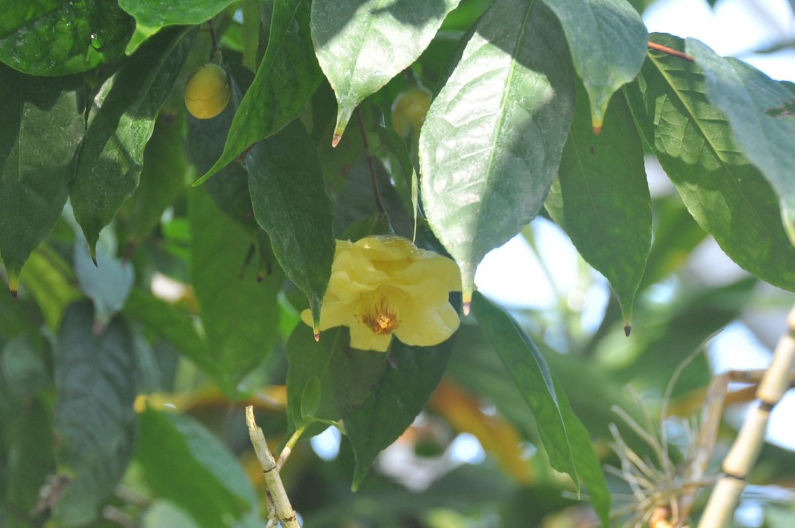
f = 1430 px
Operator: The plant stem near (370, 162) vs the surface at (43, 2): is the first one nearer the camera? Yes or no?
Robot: no
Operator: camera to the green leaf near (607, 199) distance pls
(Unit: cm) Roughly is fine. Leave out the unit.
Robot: 52
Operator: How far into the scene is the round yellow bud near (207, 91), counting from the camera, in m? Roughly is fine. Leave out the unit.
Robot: 0.54
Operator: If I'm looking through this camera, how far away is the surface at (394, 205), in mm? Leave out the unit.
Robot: 618
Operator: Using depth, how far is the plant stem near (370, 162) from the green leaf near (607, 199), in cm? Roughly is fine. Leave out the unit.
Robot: 12
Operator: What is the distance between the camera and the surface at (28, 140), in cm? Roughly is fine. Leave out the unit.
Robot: 53
